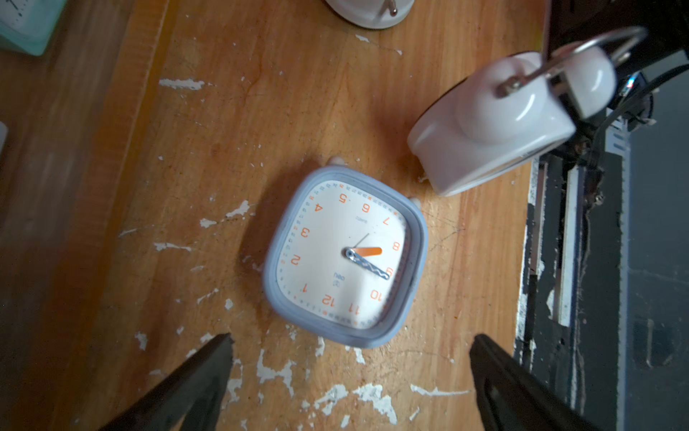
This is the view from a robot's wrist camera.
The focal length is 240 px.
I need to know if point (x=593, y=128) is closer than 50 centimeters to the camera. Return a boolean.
true
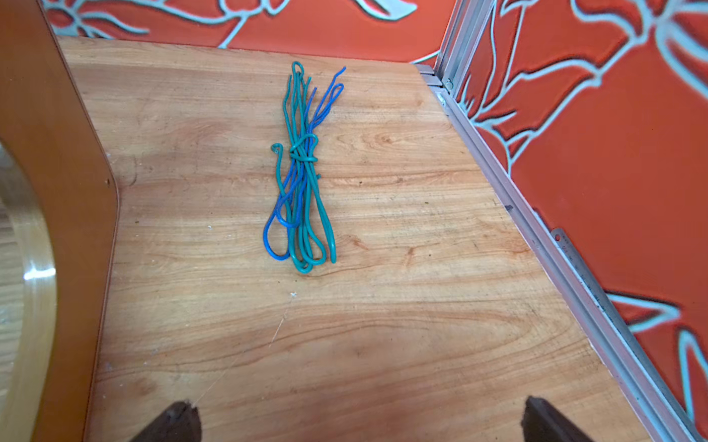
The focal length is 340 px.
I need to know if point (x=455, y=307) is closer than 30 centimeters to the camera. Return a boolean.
true
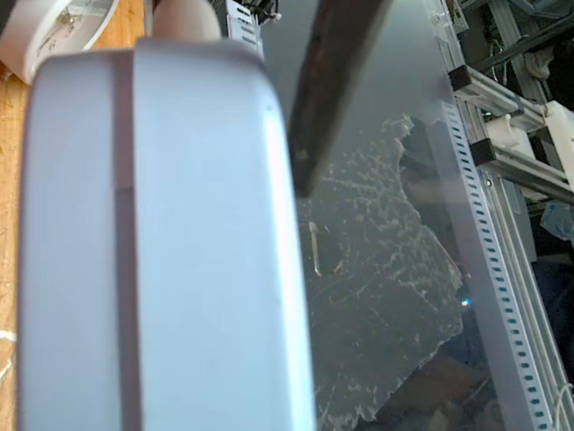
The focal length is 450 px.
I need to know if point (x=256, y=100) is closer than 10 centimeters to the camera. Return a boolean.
true
